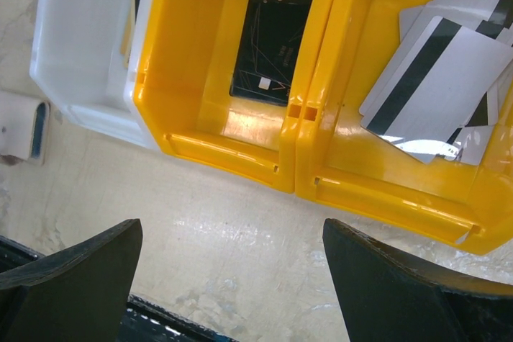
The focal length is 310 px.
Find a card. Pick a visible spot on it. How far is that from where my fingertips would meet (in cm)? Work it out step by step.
Where the fingertips would meet: pixel (230, 229), depth ~ 14.8 cm
Card: pixel (456, 60), depth ~ 20.3 cm
Forward = object depth - fingertip depth = 20.3 - 14.8 = 5.5 cm
Right of the fingertips ~ 14.8 cm
Down from the fingertips ~ -10.0 cm
Distance = sqrt(forward**2 + right**2 + down**2) = sqrt(5.5**2 + 14.8**2 + (-10.0)**2) = 18.7 cm
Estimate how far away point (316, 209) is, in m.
0.255
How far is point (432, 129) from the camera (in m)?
0.212
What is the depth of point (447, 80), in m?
0.206
